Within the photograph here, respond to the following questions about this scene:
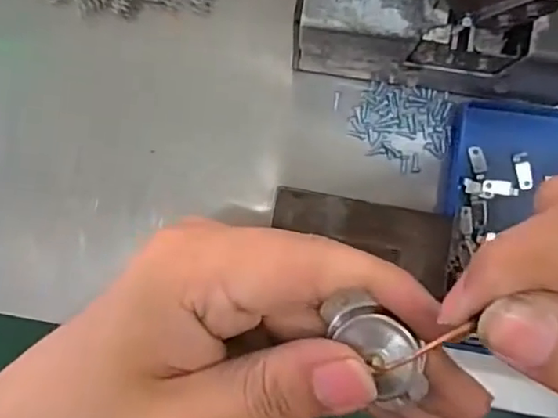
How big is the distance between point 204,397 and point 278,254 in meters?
0.045

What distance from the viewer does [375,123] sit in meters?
0.285

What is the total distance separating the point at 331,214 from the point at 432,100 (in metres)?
0.080

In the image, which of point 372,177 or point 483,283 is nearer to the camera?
point 483,283

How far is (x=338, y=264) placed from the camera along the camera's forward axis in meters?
0.161

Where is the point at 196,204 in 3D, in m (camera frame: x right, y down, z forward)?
(-0.043, -0.003, 0.293)

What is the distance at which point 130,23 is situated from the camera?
0.291 metres

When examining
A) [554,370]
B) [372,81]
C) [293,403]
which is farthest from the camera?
[372,81]

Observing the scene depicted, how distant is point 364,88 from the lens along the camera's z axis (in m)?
0.286

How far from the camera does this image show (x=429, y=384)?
16.7 cm

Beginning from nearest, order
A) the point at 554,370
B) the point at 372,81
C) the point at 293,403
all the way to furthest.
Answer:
the point at 554,370
the point at 293,403
the point at 372,81

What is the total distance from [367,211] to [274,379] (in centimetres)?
11.7

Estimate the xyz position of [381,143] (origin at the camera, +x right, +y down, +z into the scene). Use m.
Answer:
(0.050, -0.033, 0.285)

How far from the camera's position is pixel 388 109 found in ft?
0.938

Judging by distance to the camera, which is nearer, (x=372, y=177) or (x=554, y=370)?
(x=554, y=370)

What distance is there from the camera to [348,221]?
261 millimetres

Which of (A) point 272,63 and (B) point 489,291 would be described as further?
(A) point 272,63

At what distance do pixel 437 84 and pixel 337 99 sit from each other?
0.048 metres

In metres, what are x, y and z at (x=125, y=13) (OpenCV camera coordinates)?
(-0.081, -0.103, 0.287)

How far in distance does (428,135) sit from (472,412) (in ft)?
0.496

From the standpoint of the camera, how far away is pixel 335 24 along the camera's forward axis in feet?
0.688

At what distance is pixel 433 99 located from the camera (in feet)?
0.936

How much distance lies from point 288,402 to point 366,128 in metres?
0.160
